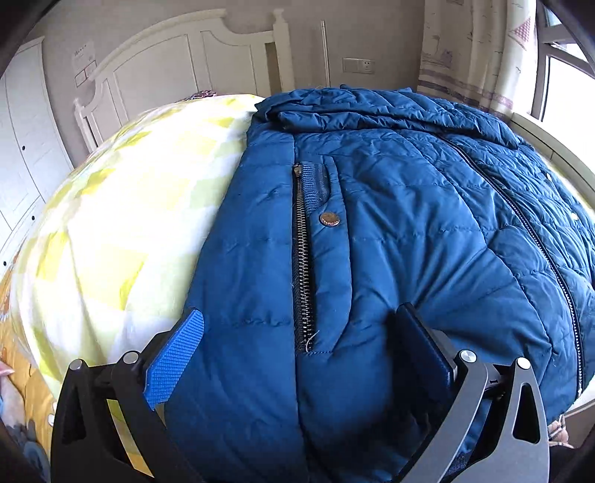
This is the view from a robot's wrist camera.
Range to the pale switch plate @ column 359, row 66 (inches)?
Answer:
I'd say 35.6 in.
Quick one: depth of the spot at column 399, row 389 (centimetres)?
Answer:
I'd say 7.6 cm.
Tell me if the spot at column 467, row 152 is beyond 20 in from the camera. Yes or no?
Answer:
No
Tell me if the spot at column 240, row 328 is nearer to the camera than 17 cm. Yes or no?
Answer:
Yes
